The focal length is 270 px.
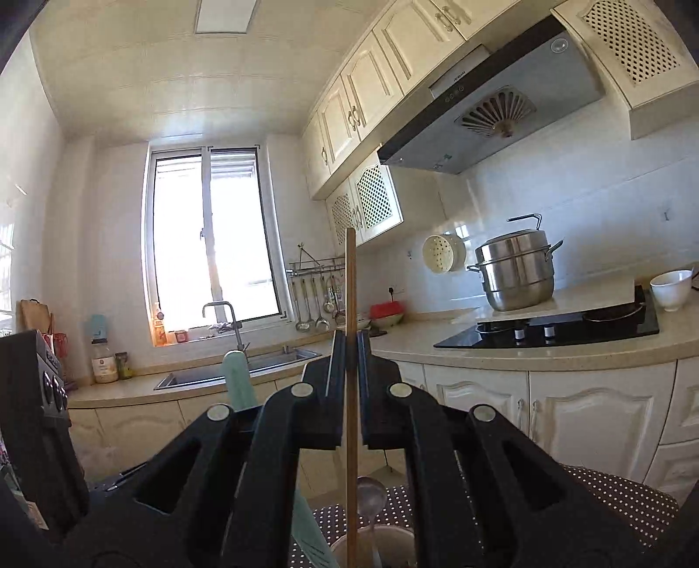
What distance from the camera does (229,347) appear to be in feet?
4.66

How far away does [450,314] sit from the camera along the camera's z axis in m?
1.46

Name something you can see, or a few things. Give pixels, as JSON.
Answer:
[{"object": "white cup", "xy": [393, 546]}, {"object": "long wooden stick", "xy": [351, 297]}, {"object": "teal knife handle", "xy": [238, 380]}, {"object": "metal spoon", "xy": [371, 498]}]

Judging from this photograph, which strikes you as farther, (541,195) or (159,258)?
(159,258)

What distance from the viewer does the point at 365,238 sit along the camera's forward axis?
1555mm

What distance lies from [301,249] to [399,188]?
2.659ft

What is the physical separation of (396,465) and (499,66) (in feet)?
5.50

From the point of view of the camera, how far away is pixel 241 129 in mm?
1688

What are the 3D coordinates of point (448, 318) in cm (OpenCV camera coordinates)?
(55.1, 27.6, 144.3)

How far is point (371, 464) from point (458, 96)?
1612 mm

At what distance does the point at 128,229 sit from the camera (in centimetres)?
123.9

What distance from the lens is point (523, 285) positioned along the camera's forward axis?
727 millimetres

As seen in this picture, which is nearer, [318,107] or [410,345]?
[410,345]

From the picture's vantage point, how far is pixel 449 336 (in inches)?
39.67

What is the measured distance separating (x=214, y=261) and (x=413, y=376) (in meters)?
1.35

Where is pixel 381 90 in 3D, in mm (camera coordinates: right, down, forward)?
(138, -820, 1037)

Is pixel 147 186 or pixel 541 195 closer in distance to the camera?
pixel 541 195

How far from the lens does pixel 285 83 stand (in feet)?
4.42
